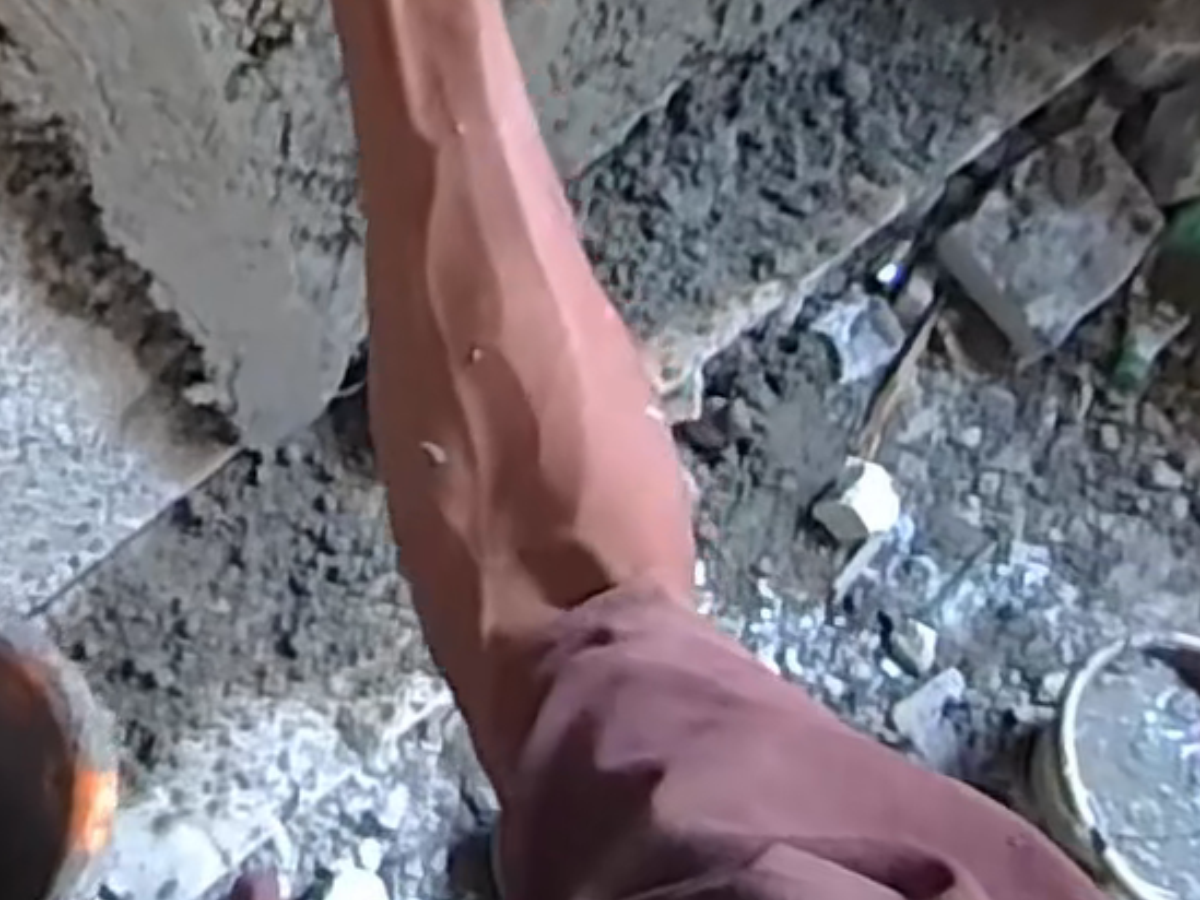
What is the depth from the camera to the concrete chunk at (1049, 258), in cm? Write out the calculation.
Edges: (978, 311), (1131, 166)
Physical span parallel to the image plane ≈ 22.5 cm
Span in pixels = √((1131 − 978)² + (311 − 166)²) = 211 px
Focal length ≈ 1450 px
Distance from the camera = focal length × physical span / span in pixels = 1450 × 22.5 / 211 = 154.6 cm
